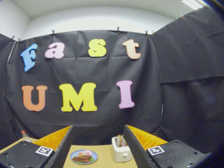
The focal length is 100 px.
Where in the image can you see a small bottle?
(25, 136)

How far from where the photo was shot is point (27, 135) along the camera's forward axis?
53.0cm

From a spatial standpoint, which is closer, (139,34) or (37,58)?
(37,58)

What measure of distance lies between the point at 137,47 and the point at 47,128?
1.195m

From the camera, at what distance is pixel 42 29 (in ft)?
2.437

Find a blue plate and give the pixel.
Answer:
(83, 157)

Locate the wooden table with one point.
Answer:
(102, 165)

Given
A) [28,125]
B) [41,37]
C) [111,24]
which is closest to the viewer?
[28,125]

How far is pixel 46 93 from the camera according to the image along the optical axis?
26.09 inches

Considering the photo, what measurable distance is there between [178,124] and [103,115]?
681 millimetres

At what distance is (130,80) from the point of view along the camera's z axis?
0.811 m

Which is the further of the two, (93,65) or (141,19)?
(141,19)

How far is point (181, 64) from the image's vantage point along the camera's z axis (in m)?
0.622

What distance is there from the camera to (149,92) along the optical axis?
84.9 cm

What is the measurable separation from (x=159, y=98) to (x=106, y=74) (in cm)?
55.9

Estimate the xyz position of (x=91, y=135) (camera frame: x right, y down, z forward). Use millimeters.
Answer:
(-160, 502, 707)

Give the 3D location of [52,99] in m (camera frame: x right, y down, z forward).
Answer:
(-0.469, 0.146, 0.670)

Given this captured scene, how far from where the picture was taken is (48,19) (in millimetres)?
769

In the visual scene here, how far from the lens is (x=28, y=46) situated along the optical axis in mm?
638

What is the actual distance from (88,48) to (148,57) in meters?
0.574

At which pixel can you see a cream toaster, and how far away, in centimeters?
[121,151], 38.5 centimeters
